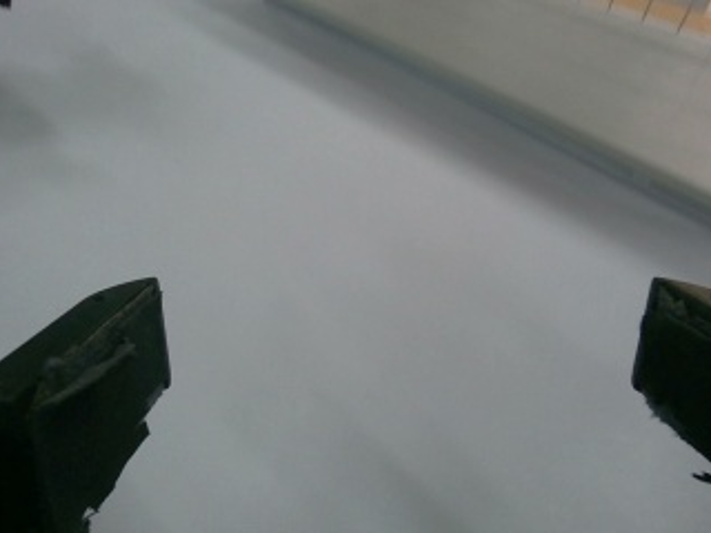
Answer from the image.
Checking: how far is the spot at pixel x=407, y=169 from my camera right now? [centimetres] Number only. 26.0
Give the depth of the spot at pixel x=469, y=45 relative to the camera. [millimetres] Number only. 319
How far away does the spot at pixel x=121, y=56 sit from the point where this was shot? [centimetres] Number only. 34.0
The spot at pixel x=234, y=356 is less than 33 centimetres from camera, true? Yep
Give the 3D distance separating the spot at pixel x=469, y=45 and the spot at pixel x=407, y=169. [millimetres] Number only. 121
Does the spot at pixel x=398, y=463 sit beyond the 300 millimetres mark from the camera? Nope
